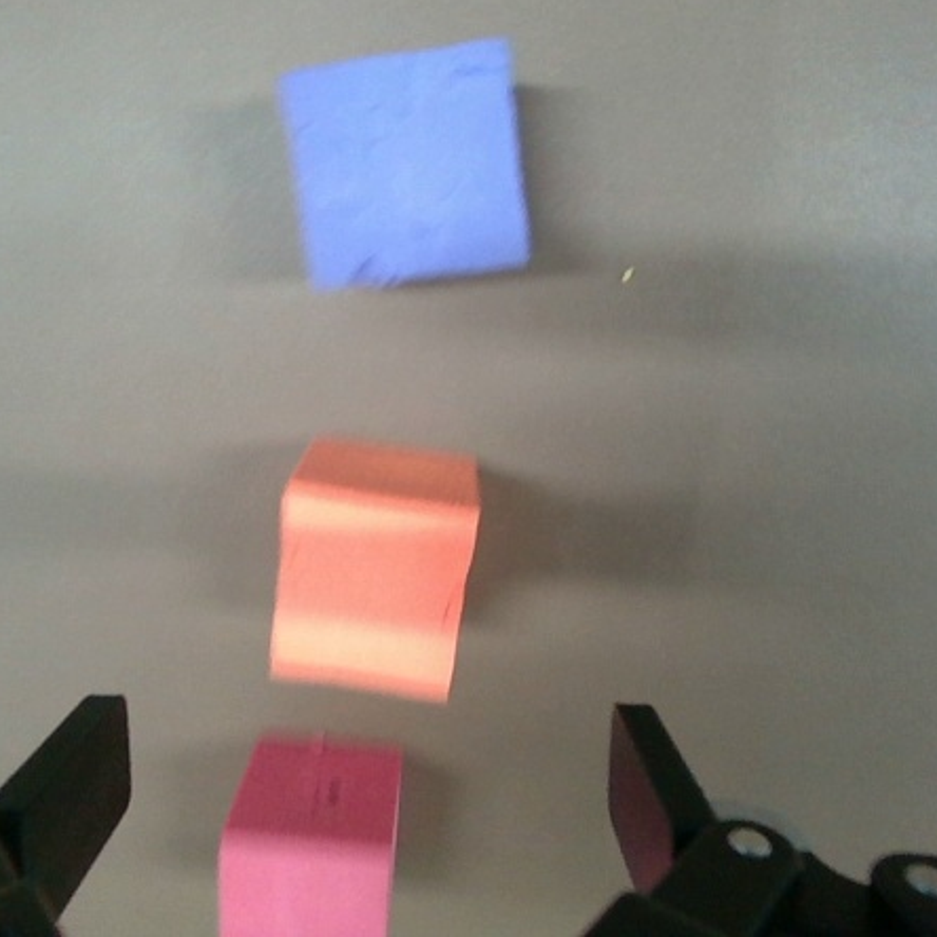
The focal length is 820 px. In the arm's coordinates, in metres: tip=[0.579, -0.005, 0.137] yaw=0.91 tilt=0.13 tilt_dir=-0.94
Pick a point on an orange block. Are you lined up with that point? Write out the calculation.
Orange block: at (376, 515)
Where the gripper would land: (400, 572)
Offset right in the image ≈ -0.007 m
Offset up in the image ≈ 0.019 m
Image right, in the arm's axes = (cos(yaw), sin(yaw)) = (cos(0.91), sin(0.91)) = (0.614, 0.790)
Image up, in the arm's axes = (-sin(yaw), cos(yaw)) = (-0.790, 0.614)
Move = offset right × image right + offset up × image up = -0.007 × (0.614, 0.790) + 0.019 × (-0.790, 0.614) = (-0.019, 0.006) m
New position = tip + move = (0.579, -0.005) + (-0.019, 0.006) = (0.560, 0.001) m
Distance to move = √((-0.019)² + 0.006²) = 0.01992 m
Lined up (within 0.02 m)? 0.01992 < 0.02, so yes
